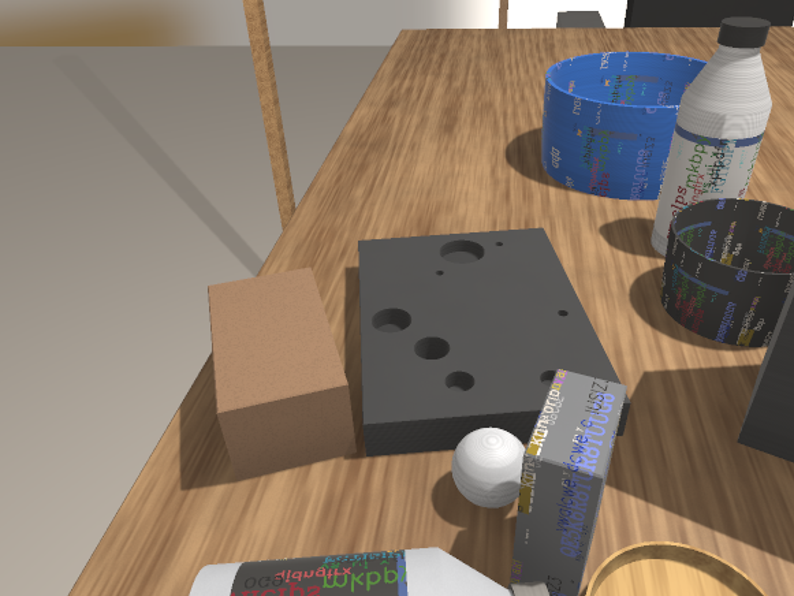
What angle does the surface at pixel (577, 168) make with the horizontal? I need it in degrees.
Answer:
86°
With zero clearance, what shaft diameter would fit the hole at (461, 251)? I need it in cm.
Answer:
3 cm
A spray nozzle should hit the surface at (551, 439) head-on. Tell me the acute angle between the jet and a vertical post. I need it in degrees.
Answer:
0°
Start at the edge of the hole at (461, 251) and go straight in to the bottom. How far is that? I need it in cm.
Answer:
1 cm
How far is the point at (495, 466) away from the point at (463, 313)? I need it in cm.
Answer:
14 cm
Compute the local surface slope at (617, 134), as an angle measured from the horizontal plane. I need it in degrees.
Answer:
89°
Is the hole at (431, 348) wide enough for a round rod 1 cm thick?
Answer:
yes
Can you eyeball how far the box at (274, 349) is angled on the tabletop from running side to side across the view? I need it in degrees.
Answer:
75°
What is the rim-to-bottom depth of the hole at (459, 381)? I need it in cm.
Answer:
1 cm
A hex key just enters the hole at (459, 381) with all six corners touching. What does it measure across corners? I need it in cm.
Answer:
2 cm
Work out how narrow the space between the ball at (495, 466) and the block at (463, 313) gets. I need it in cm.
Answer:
1 cm
